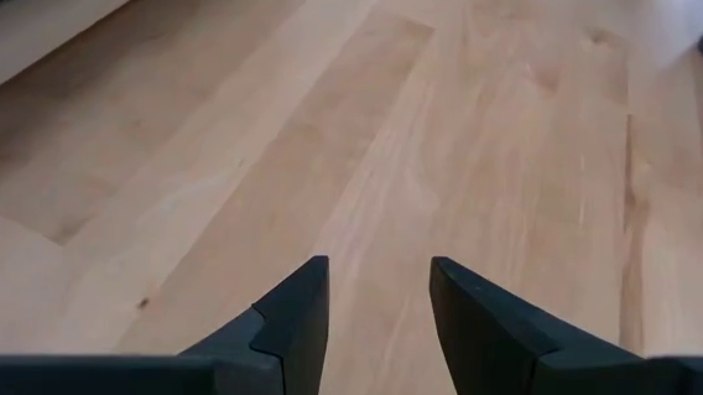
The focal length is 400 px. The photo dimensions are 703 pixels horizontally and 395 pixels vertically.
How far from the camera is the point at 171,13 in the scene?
0.881 ft

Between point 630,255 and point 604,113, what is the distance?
0.108m

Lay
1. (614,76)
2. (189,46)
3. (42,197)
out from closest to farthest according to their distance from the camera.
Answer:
(42,197), (189,46), (614,76)

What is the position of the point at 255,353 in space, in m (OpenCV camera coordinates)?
(-0.014, 0.023, 0.058)

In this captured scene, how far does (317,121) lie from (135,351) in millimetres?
142

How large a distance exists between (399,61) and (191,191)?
159mm

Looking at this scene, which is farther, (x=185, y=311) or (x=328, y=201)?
(x=328, y=201)

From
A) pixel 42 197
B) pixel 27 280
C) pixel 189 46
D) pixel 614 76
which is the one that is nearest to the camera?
pixel 27 280

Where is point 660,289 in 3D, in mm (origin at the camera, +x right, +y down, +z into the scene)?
(147, 44, 191)

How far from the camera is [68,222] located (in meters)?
0.172

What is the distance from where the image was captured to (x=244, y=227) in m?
0.181

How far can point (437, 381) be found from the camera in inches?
5.98

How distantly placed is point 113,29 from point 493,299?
279mm

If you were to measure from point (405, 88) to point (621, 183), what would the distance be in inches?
5.35

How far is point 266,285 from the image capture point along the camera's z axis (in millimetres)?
167

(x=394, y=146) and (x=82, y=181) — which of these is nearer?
(x=82, y=181)

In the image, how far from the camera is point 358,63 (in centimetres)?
26.1

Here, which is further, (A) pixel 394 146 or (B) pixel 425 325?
(A) pixel 394 146

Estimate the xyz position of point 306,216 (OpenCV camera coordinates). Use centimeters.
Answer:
(-2.1, 0.9, 18.9)

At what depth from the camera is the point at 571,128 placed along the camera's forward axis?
0.251 m

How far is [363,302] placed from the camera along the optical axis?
167mm

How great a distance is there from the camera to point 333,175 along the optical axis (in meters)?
0.205

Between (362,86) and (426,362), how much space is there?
163 mm
